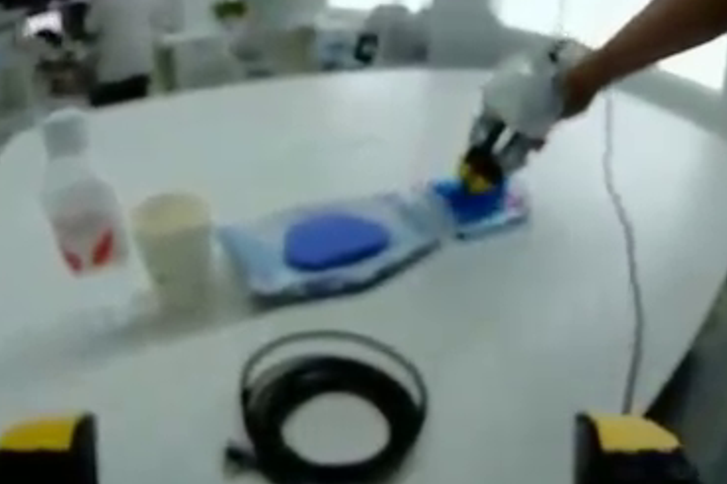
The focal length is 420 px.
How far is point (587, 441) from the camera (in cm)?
8.0
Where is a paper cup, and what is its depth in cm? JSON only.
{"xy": [170, 224], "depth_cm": 30.5}
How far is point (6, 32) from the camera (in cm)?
206.6
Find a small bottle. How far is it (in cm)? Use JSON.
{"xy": [83, 210], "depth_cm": 25.7}
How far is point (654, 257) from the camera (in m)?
0.409
